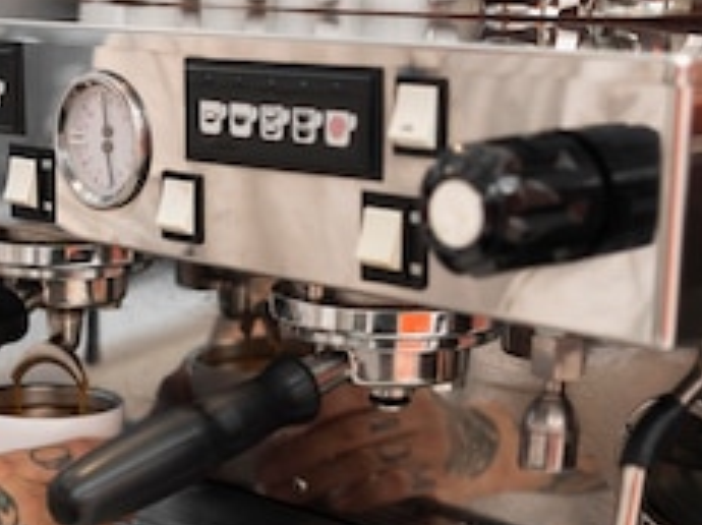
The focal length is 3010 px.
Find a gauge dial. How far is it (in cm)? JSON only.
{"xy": [102, 138], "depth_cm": 149.3}
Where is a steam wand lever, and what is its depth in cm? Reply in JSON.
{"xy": [633, 520], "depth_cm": 134.4}
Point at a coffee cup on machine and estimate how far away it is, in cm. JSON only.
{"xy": [38, 410], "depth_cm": 170.0}
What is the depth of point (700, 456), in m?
1.517
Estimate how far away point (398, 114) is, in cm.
134.6
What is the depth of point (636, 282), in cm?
127.6
